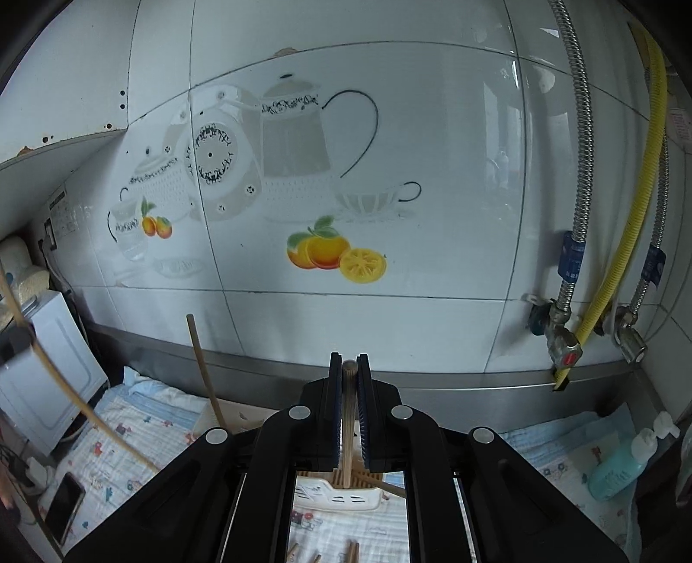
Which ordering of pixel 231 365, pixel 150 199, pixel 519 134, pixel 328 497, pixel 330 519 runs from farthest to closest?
pixel 231 365, pixel 150 199, pixel 330 519, pixel 328 497, pixel 519 134

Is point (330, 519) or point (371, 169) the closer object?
point (371, 169)

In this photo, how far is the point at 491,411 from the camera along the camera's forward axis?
0.299 m

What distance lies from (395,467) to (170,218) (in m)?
0.346

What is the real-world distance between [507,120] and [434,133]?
0.073 meters

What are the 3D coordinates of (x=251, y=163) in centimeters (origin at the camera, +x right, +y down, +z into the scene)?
(-9.2, -12.9, 22.7)

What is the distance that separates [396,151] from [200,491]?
245 millimetres

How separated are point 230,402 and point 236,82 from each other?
13.26 inches

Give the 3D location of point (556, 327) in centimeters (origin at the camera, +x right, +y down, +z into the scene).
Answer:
(21.5, 3.3, 20.6)

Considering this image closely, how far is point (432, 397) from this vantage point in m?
0.301

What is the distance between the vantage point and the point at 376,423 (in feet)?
0.249

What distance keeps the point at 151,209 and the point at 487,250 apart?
40.2 cm

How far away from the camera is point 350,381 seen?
114 millimetres

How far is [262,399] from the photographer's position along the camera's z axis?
367 millimetres

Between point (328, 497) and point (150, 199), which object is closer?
point (328, 497)

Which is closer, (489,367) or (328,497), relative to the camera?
(328,497)

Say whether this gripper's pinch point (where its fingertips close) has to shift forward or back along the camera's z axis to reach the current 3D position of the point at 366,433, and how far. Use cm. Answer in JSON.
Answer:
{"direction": "back", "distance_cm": 5.6}

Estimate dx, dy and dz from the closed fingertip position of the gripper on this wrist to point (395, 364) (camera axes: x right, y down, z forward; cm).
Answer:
(6.2, 4.9, 18.9)

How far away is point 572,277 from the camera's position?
18.2cm

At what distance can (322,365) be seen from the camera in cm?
34.2

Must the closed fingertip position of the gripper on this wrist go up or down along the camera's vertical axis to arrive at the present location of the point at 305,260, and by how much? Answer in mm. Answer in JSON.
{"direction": "up", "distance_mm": 71}

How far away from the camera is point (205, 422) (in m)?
0.236

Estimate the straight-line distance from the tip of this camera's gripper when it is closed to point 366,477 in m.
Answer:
0.148

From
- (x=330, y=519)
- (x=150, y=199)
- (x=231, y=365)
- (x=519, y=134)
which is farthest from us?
(x=231, y=365)

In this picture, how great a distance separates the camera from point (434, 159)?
0.653 ft

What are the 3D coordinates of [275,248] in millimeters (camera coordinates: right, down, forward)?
(-73, -48, 270)

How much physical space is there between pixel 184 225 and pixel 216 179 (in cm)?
7.9
